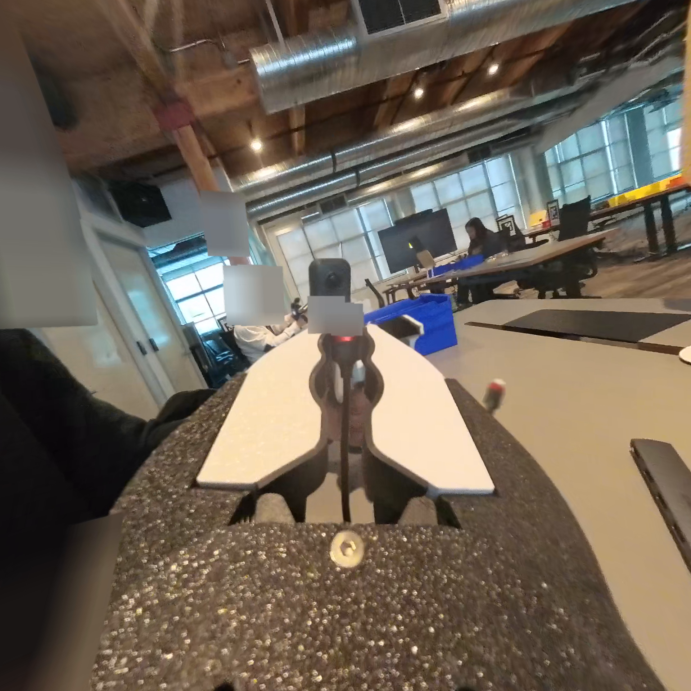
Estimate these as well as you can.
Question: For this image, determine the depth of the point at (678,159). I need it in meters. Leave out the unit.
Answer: 4.92

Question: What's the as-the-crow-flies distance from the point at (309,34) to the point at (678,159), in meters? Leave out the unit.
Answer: 6.57

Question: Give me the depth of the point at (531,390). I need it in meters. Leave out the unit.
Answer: 0.34

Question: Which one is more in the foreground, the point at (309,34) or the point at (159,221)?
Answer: point at (309,34)

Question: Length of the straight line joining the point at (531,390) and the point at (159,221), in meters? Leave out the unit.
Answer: 4.92

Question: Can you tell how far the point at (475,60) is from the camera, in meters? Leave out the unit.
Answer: 3.94

